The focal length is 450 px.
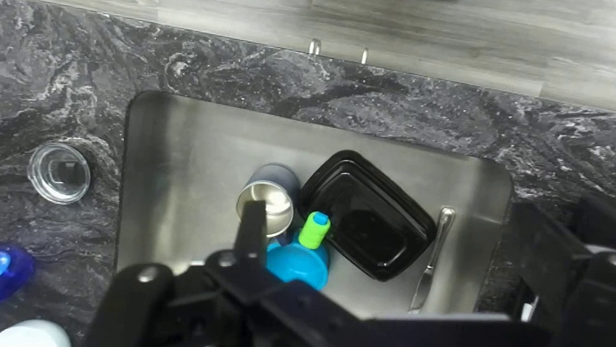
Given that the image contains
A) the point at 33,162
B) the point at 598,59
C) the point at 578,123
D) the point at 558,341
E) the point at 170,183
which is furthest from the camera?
the point at 598,59

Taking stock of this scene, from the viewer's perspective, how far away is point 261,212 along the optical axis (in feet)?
0.482

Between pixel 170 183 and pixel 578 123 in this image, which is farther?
pixel 170 183

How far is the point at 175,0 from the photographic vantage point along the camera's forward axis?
4.452 feet

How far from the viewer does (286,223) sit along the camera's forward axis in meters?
0.696

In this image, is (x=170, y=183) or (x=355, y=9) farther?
(x=355, y=9)

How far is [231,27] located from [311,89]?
0.898m

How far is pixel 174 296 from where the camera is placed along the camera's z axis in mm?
109

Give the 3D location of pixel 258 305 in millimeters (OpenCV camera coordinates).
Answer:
(-10, 28, 94)

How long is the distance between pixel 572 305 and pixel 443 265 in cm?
69.5

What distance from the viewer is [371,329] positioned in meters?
0.083

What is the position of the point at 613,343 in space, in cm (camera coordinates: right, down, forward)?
(5.4, 3.0, 8.0)

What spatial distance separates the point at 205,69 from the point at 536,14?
1029mm

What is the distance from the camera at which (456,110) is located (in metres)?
0.539

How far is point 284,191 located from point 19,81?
16.00 inches

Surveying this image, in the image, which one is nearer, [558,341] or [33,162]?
[558,341]

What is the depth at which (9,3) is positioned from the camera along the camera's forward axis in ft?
1.917

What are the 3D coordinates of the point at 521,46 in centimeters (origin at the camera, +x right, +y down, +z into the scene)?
(59.2, -35.2, 122.8)

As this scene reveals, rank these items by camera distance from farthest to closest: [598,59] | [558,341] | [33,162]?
[598,59], [33,162], [558,341]

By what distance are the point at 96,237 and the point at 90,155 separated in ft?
0.422

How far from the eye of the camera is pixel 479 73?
1263 mm

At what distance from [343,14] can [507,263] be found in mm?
904

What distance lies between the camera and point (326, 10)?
50.48 inches
